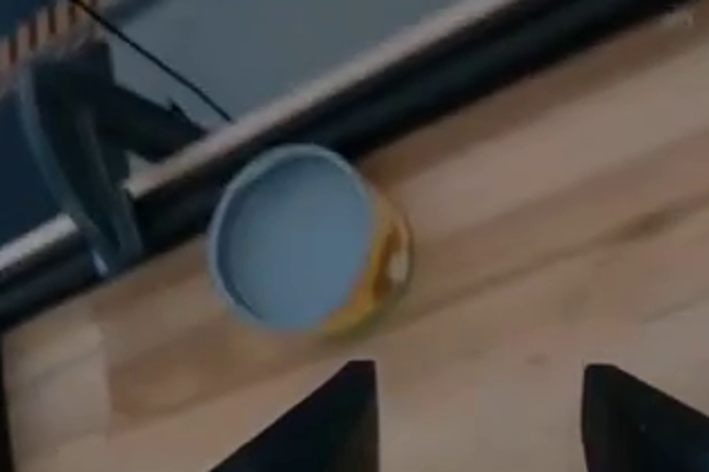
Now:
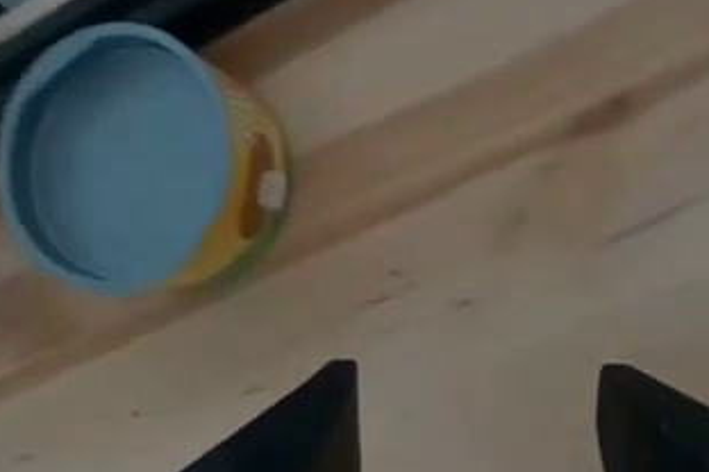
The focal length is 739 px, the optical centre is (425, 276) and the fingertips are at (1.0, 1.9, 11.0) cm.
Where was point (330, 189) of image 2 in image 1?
[441, 269]
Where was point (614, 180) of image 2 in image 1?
[654, 272]
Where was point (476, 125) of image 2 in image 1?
[551, 228]
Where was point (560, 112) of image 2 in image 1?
[613, 221]
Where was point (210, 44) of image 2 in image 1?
[361, 160]
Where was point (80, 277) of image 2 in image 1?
[256, 319]
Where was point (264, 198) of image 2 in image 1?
[392, 272]
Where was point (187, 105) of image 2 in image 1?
[344, 203]
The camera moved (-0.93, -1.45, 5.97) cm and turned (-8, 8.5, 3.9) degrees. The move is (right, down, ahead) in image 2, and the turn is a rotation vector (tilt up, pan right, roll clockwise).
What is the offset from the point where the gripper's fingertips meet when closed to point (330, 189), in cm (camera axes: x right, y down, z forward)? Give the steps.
Same point in image 1: (441, 269)
Lens distortion: small
With the camera's turn undone = (441, 269) rotated by (8, -8.5, -3.9) degrees = (326, 167)
Shift in y = 167 - 189 = -22 px
Pixels from centre = 167 - 276 = -109 px
Depth = (focal length × move down - pixels from centre × move ahead) / shift = (739 × (-1.45) - (-109) × 5.97) / (-22) = (-1071.55 - (-650.73)) / (-22) = -420.82 / (-22) = 19.1 cm
Right of the camera = (x - centre x) × depth / focal length = (330 - 425) × 19.1 / 739 = -2.5 cm
Down from the camera = (y - centre y) × depth / focal length = (189 - 276) × 19.1 / 739 = -2.2 cm
Offset = (right, down, depth) - fingertips = (-2.5, -2.2, 19.1) - (1.0, 1.9, 11.0) = (-3.5, -4.1, 8.1) cm
Between the fingers? no
